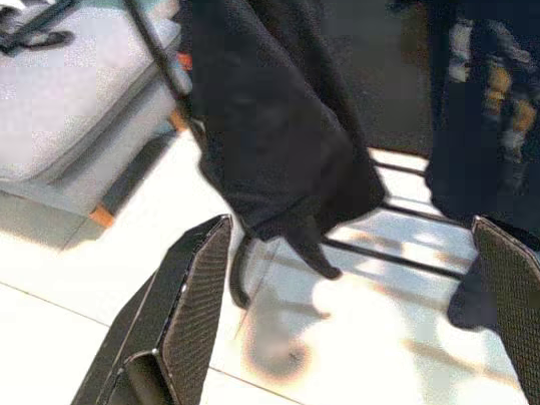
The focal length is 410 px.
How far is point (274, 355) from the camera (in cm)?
78.4
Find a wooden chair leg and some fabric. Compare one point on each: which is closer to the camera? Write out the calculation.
Wooden chair leg: at (101, 217), depth ≈ 102.3 cm
Fabric: at (63, 94), depth ≈ 83.0 cm
Compare the depths: 83.0 < 102.3
Closer to the camera: fabric
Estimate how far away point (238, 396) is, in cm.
74.6
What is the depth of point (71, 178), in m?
0.952
